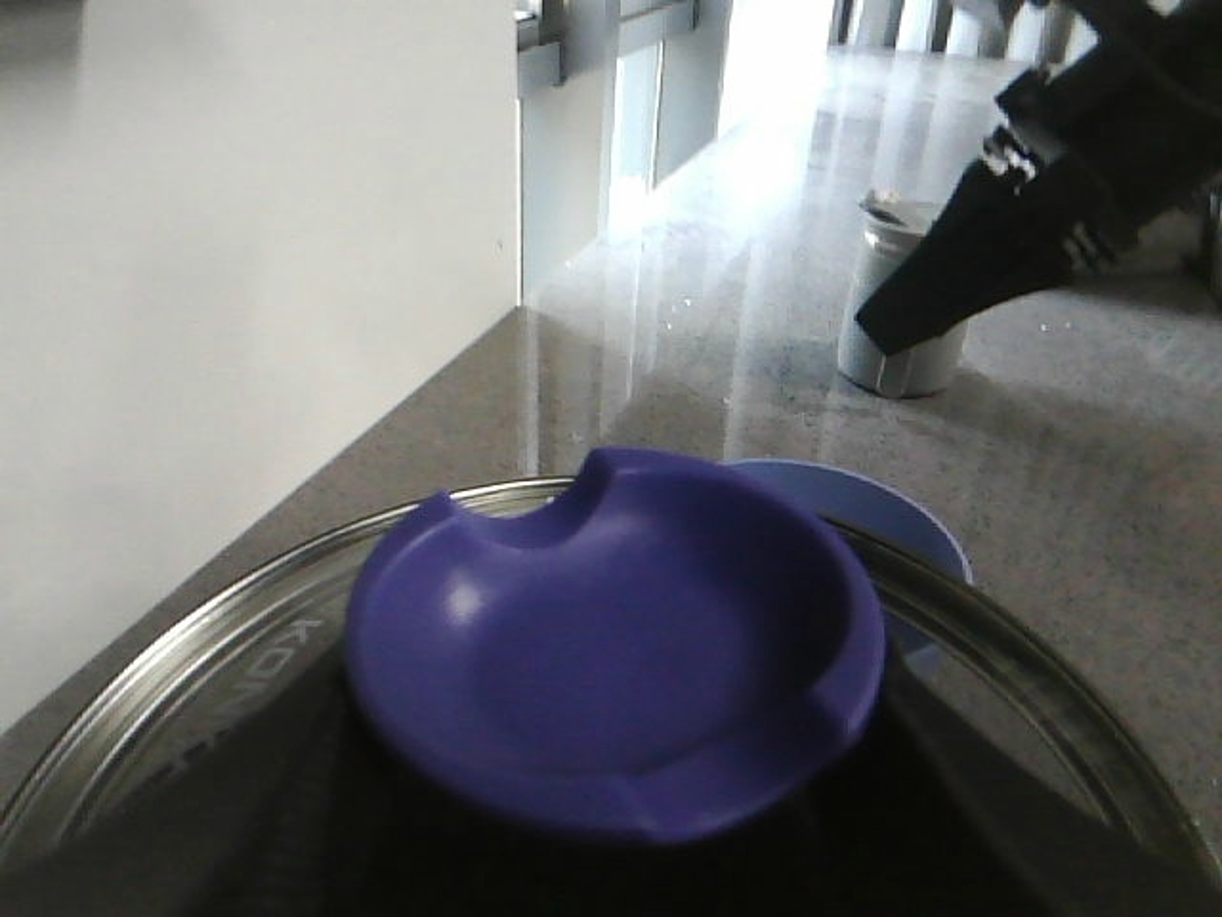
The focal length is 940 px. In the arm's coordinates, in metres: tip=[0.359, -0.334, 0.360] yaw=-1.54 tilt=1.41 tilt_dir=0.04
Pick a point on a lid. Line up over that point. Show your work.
Lid: at (611, 650)
Where the gripper would land: (608, 688)
Offset right in the image ≈ 0.000 m
Offset up in the image ≈ -0.005 m (as if seen from straight overhead; perspective puts the point's pixel above the landing spot)
Image right, in the arm's axes = (cos(yaw), sin(yaw)) = (cos(-1.54), sin(-1.54)) = (0.031, -1.000)
Image up, in the arm's axes = (-sin(yaw), cos(yaw)) = (1.000, 0.031)
Move = offset right · image right + offset up · image up = 0.000 · (0.031, -1.000) + (-0.005) · (1.000, 0.031) = (-0.005, 0.000) m
New position = tip + move = (0.359, -0.334) + (-0.005, 0.000) = (0.354, -0.334) m
Length of the move = √((-0.005)² + 0.000²) = 0.005 m
Lined up before moving (within 0.02 m)? 0.005 < 0.02, so yes
